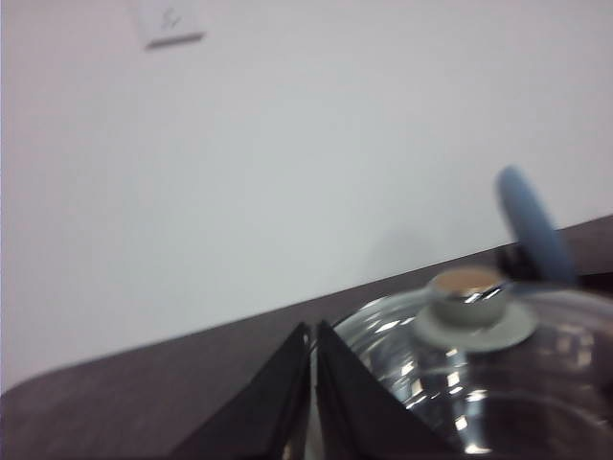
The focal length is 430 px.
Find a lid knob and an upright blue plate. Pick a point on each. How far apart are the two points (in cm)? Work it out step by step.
Lid knob: pixel (468, 291), depth: about 26.1 cm
Upright blue plate: pixel (532, 225), depth: about 49.6 cm
Gap across the image: about 15.7 cm
Depth gap = 49.6 - 26.1 = 23.5 cm
Distance = sqrt(gap across the image^2 + depth gap^2) = sqrt(15.7^2 + 23.5^2) = 28.3 cm
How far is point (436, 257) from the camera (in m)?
0.853
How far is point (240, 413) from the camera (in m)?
0.079
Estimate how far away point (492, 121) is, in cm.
82.7
